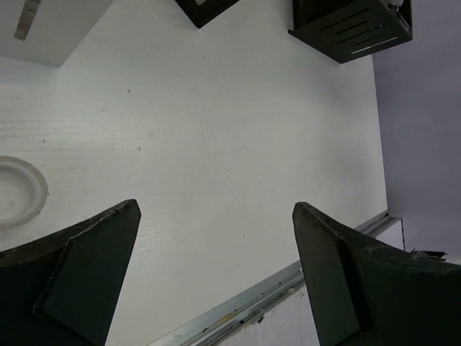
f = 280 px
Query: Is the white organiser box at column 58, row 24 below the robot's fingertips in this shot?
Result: no
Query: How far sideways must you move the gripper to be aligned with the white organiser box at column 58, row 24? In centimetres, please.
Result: 9.5 centimetres left
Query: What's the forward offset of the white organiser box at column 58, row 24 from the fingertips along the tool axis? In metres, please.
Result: 0.093 metres
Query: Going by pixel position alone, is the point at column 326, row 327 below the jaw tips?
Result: yes
